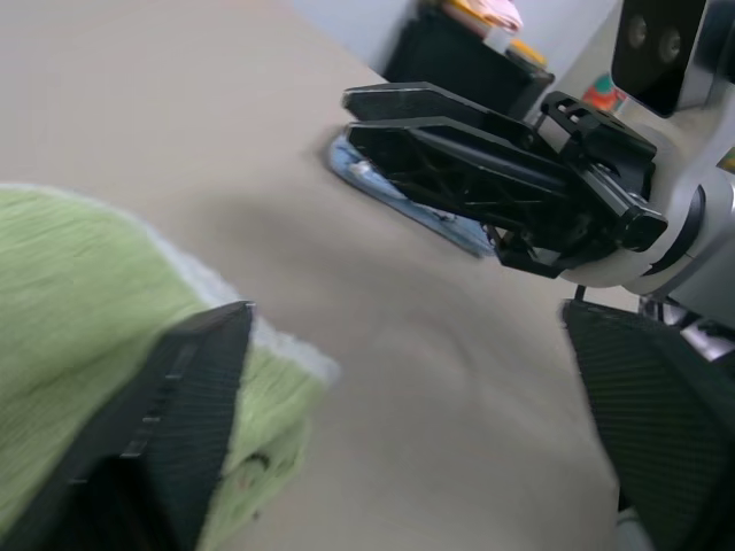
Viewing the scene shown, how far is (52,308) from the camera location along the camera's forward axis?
4.00 inches

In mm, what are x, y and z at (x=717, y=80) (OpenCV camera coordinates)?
(99, -56, 127)

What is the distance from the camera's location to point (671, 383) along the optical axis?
67mm

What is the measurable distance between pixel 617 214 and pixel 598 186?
0.48 inches

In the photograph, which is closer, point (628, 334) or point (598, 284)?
point (628, 334)

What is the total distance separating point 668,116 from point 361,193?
0.762ft

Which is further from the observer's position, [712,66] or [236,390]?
[712,66]

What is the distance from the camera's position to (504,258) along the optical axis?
175mm

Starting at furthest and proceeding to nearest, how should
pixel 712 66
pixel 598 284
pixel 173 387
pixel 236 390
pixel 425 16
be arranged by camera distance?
pixel 425 16
pixel 598 284
pixel 712 66
pixel 236 390
pixel 173 387

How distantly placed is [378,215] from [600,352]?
0.257m

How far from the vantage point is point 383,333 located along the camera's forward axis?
24.3 centimetres

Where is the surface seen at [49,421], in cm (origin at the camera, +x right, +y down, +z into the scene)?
(-7.1, 3.2, 10.0)

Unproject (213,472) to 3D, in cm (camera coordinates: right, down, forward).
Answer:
(-2.6, 3.3, 7.6)

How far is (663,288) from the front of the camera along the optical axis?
0.184 metres

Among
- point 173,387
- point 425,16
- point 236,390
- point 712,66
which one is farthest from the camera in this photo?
point 425,16

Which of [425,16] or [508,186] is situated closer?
[508,186]

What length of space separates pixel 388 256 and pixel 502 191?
0.544 feet

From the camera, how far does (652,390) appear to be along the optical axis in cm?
7.2

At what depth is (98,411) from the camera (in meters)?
0.063

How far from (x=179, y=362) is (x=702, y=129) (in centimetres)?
15.9

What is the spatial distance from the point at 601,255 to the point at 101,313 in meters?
0.154

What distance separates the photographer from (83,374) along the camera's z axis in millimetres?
104

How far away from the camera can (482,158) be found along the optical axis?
133mm
